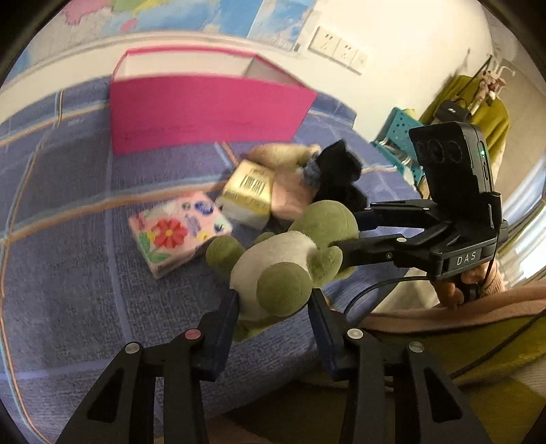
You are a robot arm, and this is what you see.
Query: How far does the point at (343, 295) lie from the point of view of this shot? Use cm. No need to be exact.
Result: About 19 centimeters.
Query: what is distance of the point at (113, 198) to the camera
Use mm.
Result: About 164 millimeters.
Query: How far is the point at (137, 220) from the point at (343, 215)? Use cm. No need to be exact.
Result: About 16 centimeters.
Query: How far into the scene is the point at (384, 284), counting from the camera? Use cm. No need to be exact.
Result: About 21 centimeters.
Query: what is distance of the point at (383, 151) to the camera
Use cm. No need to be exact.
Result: About 84 centimeters.
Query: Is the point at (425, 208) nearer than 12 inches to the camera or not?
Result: Yes.
